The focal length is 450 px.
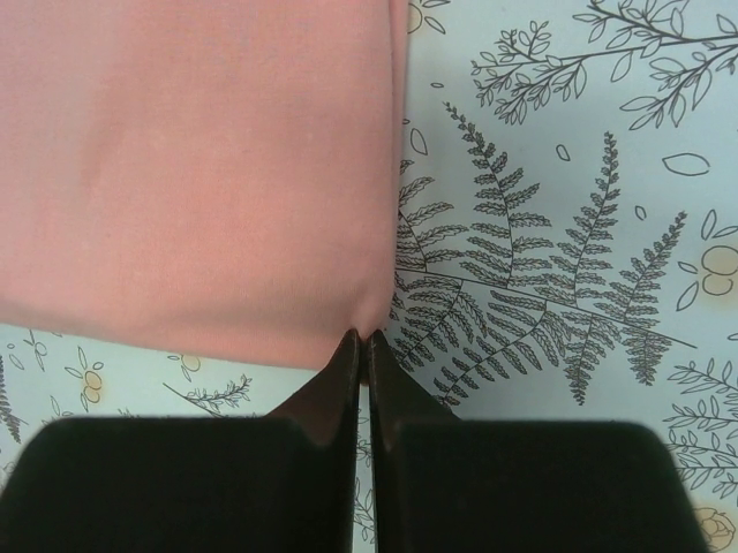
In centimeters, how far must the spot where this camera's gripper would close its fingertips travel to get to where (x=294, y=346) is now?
2.9

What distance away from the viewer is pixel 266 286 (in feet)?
0.503

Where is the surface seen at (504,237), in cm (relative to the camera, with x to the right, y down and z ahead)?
(3.9, -1.3, 13.2)

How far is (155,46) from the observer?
0.454 ft

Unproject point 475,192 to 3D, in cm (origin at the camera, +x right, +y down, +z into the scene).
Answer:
(3.1, -2.6, 13.1)

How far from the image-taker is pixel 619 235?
12.2 centimetres

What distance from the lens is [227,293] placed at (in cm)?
15.8

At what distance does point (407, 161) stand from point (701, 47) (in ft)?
0.250

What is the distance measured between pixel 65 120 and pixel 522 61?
0.493 ft

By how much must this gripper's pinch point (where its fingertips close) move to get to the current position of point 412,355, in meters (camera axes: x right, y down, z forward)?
(0.016, 0.005, 0.001)

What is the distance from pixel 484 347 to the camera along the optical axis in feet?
0.466

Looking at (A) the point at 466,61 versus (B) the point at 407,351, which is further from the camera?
(B) the point at 407,351

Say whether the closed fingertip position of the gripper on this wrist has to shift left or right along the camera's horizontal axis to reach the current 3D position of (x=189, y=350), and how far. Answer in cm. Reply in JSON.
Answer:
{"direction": "left", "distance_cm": 6.8}

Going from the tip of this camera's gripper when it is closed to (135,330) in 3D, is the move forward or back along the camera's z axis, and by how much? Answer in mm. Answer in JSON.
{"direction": "forward", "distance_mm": 25}

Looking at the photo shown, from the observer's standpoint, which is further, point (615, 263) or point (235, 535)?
point (615, 263)

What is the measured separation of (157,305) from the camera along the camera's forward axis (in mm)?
167

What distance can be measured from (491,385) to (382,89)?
3.78 inches

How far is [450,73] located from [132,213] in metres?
0.118

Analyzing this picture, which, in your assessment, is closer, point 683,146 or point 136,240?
point 683,146

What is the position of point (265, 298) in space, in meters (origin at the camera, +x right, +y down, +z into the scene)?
(-0.035, 0.006, 0.155)

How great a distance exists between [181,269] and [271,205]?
44 millimetres

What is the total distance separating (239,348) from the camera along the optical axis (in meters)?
0.168

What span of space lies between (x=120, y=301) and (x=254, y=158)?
7.9cm

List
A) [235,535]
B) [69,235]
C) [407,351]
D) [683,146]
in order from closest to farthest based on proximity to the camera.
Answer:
[235,535], [683,146], [407,351], [69,235]

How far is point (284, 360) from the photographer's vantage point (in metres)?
0.165

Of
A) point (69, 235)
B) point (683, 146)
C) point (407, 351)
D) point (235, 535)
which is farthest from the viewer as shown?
point (69, 235)

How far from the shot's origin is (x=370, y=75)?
0.127 metres
